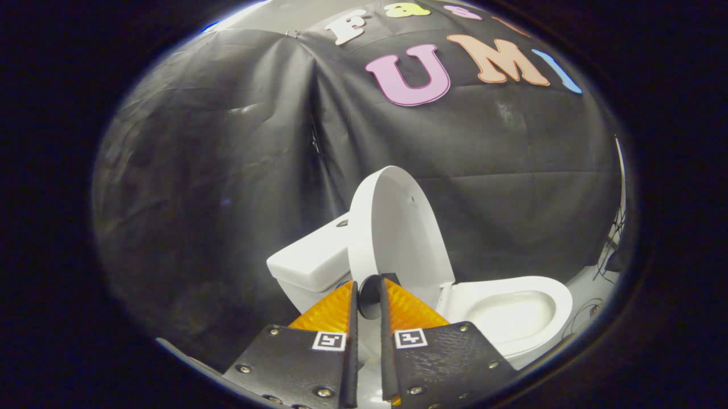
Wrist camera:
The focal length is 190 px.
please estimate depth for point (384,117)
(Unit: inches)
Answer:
26 in
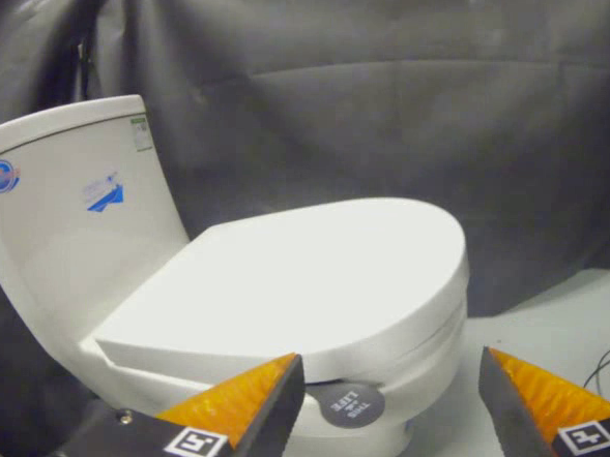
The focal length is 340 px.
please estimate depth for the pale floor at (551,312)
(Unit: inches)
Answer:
28 in
